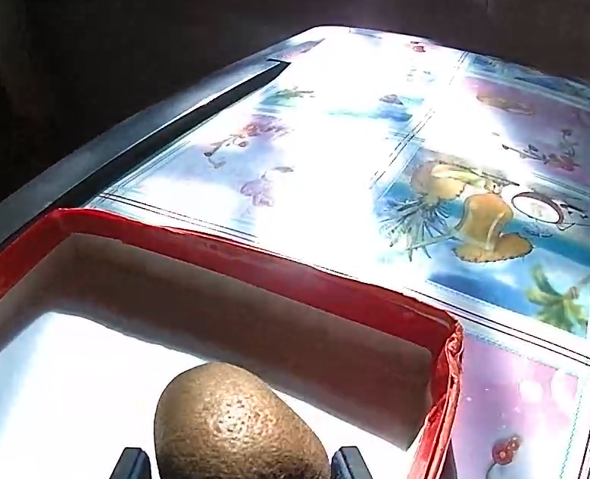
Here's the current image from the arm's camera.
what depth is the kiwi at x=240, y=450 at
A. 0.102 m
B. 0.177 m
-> A
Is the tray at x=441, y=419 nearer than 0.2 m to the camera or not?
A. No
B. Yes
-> B
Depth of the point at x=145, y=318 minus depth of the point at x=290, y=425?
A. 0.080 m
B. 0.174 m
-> A
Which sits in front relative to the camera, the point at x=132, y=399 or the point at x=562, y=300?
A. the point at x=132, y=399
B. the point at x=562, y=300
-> A
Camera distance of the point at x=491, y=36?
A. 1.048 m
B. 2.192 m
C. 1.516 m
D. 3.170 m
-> A
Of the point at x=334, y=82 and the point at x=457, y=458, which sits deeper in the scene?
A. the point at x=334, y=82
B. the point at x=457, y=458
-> A
